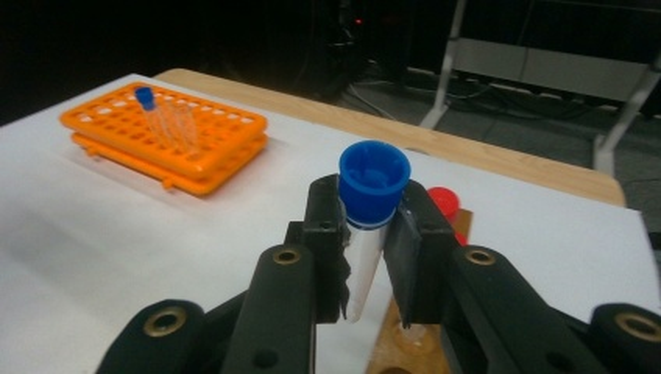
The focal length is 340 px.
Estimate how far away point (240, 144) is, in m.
0.383
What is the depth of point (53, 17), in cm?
101.4
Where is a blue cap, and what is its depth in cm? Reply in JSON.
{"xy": [374, 167], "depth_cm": 7.3}
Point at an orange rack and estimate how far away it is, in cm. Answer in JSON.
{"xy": [116, 136], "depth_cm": 38.9}
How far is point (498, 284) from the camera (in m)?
0.061
